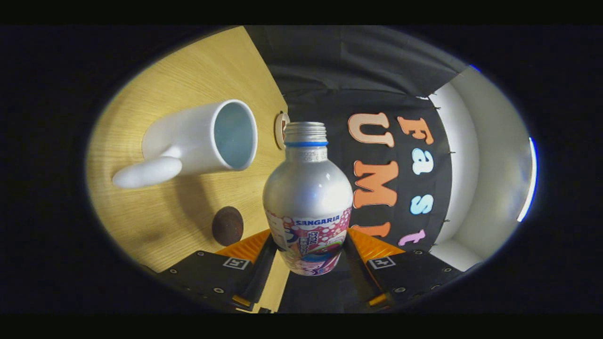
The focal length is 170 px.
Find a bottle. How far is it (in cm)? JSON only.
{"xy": [308, 196], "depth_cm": 8.6}
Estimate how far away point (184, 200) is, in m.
0.157
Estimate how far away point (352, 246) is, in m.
0.104
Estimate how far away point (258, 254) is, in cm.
9.1
